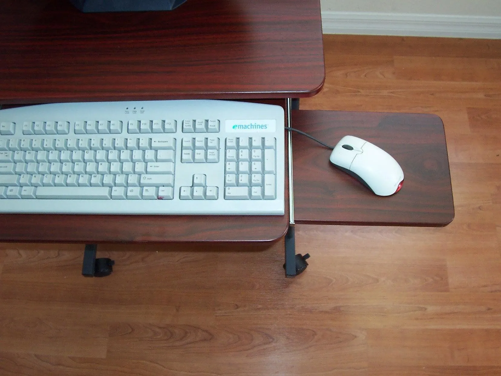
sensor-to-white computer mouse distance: 0.877 metres
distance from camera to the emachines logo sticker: 0.889 metres
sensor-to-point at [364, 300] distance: 1.260 metres
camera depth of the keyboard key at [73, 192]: 0.875 metres
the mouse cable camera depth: 0.937 metres
